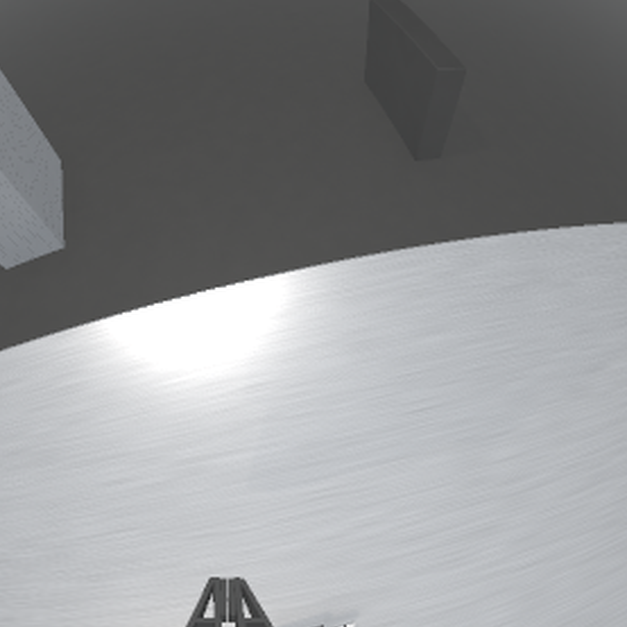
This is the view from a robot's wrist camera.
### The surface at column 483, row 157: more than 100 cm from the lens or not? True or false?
True

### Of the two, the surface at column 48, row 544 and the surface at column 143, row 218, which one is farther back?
surface at column 143, row 218

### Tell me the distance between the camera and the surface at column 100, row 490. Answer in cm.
19.4

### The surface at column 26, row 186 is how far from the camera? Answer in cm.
109.4

